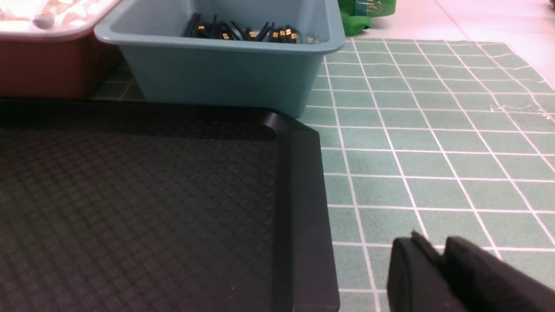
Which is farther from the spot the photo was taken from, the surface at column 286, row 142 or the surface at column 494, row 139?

the surface at column 494, row 139

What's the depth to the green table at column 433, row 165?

37.5 centimeters

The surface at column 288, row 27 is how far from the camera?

59.2 centimeters

